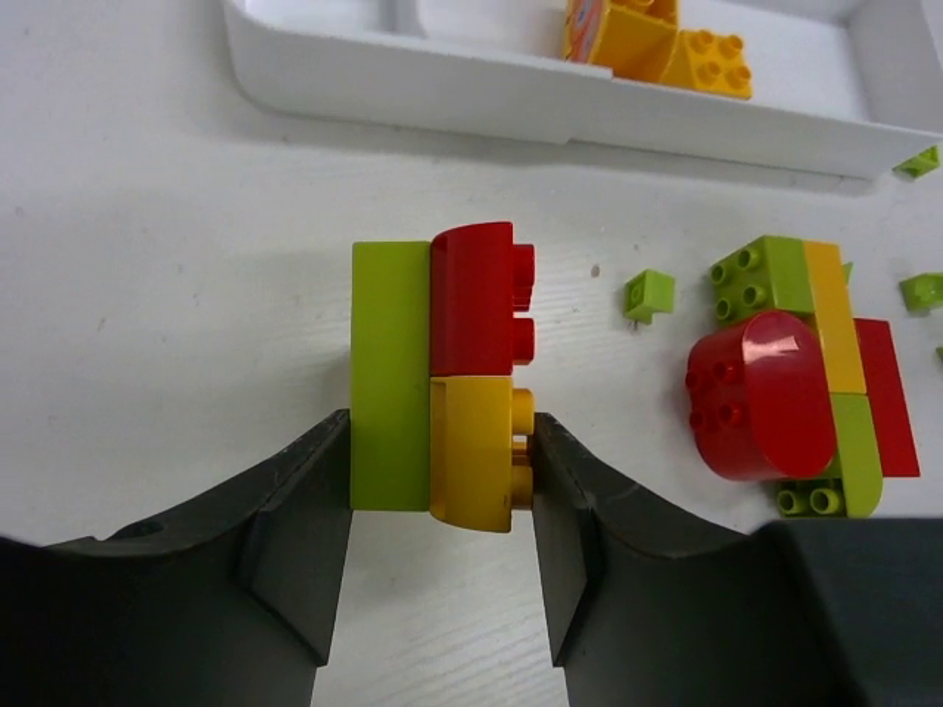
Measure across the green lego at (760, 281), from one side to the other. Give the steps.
Physical size ≈ 2.9 cm
Edge pixels: (755, 240), (764, 309)
Size in the image = √((764 - 755)² + (309 - 240)²) = 70 px
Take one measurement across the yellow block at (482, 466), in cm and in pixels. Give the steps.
Physical size ≈ 3.2 cm
Edge pixels: (482, 377), (482, 529)
Size in the image = 529 - 377 = 152 px
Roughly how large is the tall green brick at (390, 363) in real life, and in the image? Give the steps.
Physical size ≈ 6.3 cm
Edge pixels: (390, 242), (390, 510)
Size in the image = 510 - 242 = 268 px
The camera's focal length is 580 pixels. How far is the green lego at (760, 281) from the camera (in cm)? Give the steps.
Distance = focal length × physical size / size in the image = 580 × 2.9 / 70 = 24.0 cm
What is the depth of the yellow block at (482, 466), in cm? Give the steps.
Distance = focal length × physical size / size in the image = 580 × 3.2 / 152 = 12.2 cm
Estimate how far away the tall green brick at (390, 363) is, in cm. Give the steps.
Distance = focal length × physical size / size in the image = 580 × 6.3 / 268 = 13.6 cm
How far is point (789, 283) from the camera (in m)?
0.23
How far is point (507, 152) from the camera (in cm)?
24.1
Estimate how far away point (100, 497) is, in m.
0.17
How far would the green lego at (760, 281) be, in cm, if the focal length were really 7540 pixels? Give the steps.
Distance = focal length × physical size / size in the image = 7540 × 2.9 / 70 = 312.4 cm
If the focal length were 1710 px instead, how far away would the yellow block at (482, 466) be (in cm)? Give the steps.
Distance = focal length × physical size / size in the image = 1710 × 3.2 / 152 = 36.0 cm
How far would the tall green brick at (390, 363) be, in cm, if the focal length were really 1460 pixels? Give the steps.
Distance = focal length × physical size / size in the image = 1460 × 6.3 / 268 = 34.3 cm
